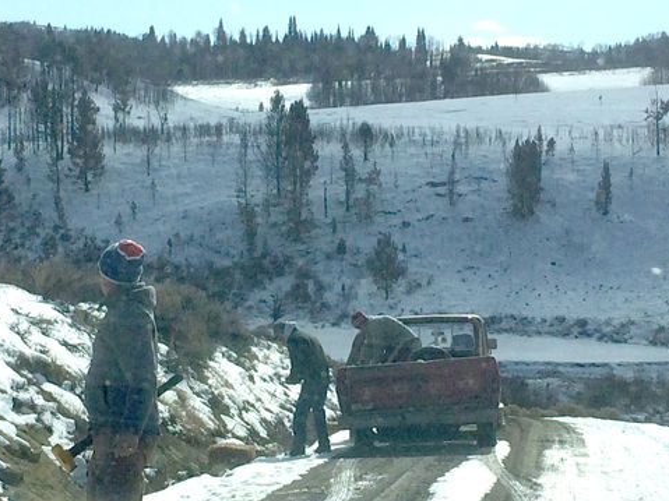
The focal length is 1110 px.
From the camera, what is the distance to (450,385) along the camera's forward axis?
15.2 meters

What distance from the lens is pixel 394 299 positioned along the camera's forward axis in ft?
209

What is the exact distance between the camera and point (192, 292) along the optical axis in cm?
2181

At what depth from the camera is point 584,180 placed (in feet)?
248

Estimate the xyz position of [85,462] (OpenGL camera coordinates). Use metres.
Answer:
(-2.61, -2.22, -11.57)

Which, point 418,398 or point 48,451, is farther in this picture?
point 418,398

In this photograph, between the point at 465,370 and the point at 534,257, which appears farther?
the point at 534,257

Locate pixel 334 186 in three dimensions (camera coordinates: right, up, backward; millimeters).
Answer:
(0, 4431, -76531)

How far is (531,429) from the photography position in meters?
18.3

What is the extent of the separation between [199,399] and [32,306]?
9.28 feet

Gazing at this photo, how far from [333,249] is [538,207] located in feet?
47.3

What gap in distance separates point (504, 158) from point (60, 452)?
74357 mm

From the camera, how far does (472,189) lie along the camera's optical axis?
2969 inches

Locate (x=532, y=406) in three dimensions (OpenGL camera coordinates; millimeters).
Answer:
(5581, -4402, -31104)

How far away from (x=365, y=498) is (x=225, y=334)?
1093cm

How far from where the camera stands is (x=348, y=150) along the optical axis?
74.1 metres

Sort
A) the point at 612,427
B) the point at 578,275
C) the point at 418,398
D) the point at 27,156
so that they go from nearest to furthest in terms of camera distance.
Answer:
the point at 418,398, the point at 612,427, the point at 578,275, the point at 27,156

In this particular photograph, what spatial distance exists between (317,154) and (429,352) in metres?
62.4

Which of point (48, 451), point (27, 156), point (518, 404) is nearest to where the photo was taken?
point (48, 451)

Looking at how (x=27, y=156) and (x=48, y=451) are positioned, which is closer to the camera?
(x=48, y=451)

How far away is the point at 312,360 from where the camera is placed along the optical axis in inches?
608

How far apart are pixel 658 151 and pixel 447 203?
1717cm

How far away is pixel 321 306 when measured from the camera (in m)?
62.0
